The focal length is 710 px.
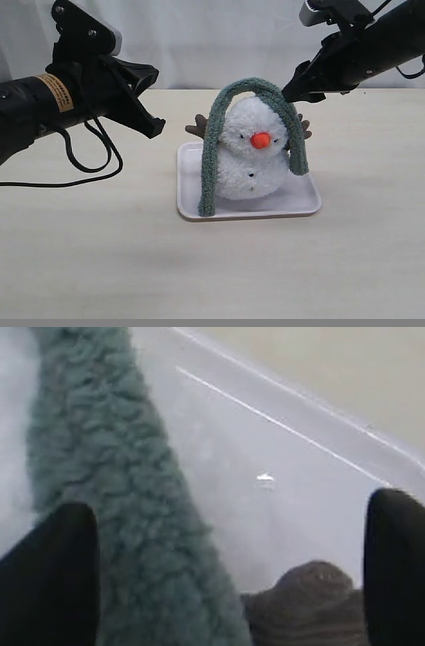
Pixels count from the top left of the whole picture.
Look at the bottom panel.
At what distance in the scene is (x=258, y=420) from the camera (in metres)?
0.348

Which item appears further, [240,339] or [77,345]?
[240,339]

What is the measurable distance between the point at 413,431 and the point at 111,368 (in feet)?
0.812

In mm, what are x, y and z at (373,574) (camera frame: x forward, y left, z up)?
(116, -25, -13)

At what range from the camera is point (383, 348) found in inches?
14.11

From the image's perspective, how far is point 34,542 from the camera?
102 millimetres

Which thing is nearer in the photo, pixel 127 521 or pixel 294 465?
pixel 127 521

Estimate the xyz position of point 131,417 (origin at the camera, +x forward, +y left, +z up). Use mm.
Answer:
(130, 15, 13)

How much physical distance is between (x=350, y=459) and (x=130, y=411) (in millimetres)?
228

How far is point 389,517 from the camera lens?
10.6 cm

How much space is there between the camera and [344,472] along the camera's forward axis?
0.343 m

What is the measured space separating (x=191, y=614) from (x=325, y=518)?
8.42 inches

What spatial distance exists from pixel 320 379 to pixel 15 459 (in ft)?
0.748

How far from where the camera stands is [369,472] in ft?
1.123

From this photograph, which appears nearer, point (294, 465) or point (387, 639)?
point (387, 639)

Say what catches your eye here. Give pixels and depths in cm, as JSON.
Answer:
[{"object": "scarf", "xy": [103, 471], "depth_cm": 13.2}, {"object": "tray", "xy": [377, 455], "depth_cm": 34.3}]

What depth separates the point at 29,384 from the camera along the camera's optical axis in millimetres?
155

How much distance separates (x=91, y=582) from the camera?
11.6 centimetres
